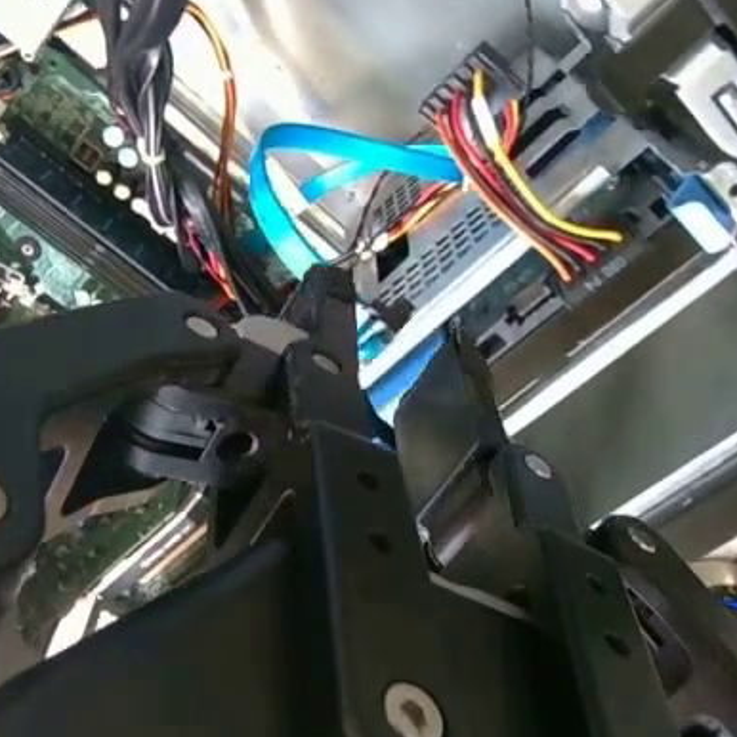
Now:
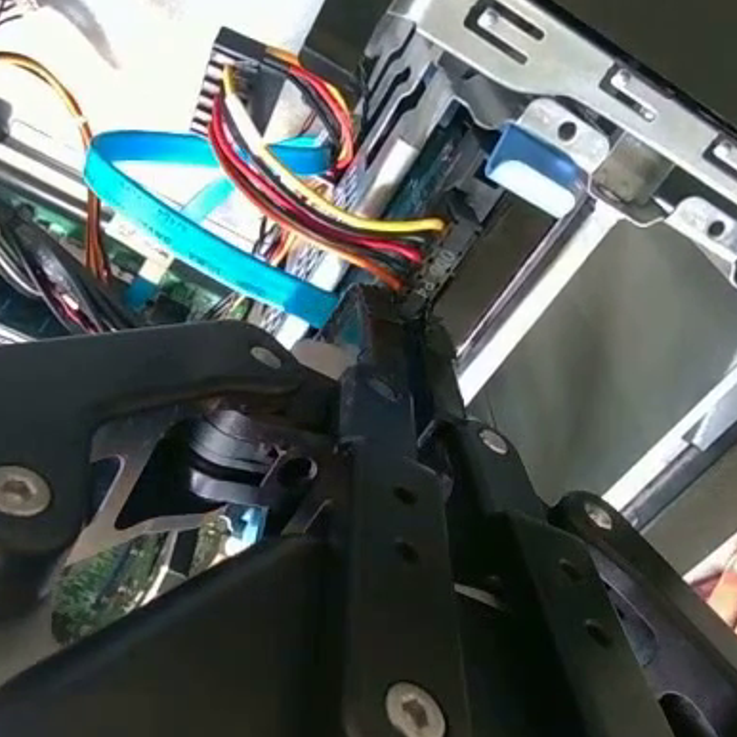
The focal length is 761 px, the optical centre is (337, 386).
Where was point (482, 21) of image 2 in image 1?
[722, 99]
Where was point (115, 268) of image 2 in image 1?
[240, 215]
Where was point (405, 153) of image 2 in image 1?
[602, 176]
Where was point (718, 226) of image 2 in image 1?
out of view
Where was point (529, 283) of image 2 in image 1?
[661, 298]
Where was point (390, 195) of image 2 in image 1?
[576, 207]
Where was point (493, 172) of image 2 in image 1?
[677, 206]
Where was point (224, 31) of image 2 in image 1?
[484, 43]
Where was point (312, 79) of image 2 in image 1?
[507, 98]
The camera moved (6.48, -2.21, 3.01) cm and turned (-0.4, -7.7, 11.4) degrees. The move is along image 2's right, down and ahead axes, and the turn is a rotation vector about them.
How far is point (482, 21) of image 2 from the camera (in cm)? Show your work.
Match in image 1: (722, 99)
Lens distortion: small
Without the rotation = (722, 99) rotated by (0.4, 7.7, -11.4) degrees = (789, -16)
Parallax in x = 789 − 482 = 307 px
Pixels from centre = 789 − 337 = 452 px
Depth = (focal length × move right − pixels from centre × move ahead) / parallax = (761 × 6.48 − 452 × 3.01) / 307 = (4931.28 − 1360.52) / 307 = 3570.76 / 307 = 11.6 cm
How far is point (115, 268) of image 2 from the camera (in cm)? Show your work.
Match in image 1: (240, 215)
Lens distortion: small
Without the rotation = (240, 215) rotated by (0.4, 7.7, -11.4) degrees = (310, 224)
Parallax in x = 310 − 115 = 195 px
Pixels from centre = 310 − 337 = -27 px
Depth = (focal length × move right − pixels from centre × move ahead) / parallax = (761 × 6.48 − (-27) × 3.01) / 195 = (4931.28 − (-81.27)) / 195 = 5012.55 / 195 = 25.7 cm
